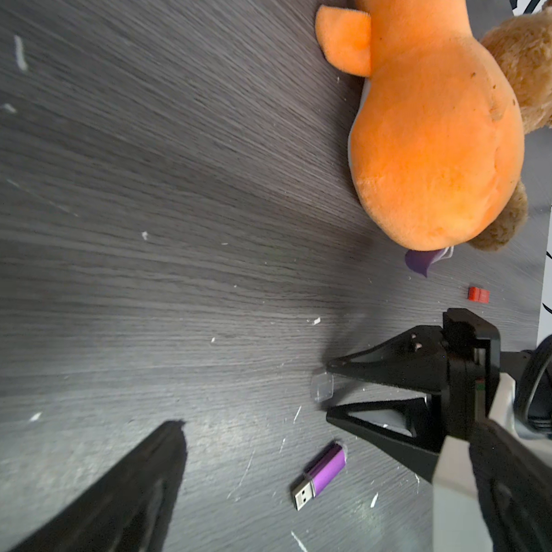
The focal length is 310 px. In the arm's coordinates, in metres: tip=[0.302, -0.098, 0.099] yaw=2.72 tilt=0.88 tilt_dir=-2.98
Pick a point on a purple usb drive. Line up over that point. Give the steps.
Purple usb drive: pixel (319, 476)
Going straight down, the gripper lands at: (204, 370)
Gap right in the picture ≈ 0.074 m
Gap up in the picture ≈ -0.085 m
Picture right, in the arm's axes = (cos(yaw), sin(yaw)) = (cos(2.72), sin(2.72)) = (-0.912, 0.409)
Picture up, in the arm's axes = (-sin(yaw), cos(yaw)) = (-0.409, -0.912)
Move = gap right × picture right + gap up × picture up = 0.074 × (-0.912, 0.409) + (-0.085) × (-0.409, -0.912) = (-0.033, 0.108) m
Goal = tip + move = (0.302, -0.098) + (-0.033, 0.108) = (0.269, 0.010) m
Distance to move = √((-0.033)² + 0.108²) = 0.113 m
Lined up to begin with (within 0.02 m)? 0.113 ≥ 0.02, so no
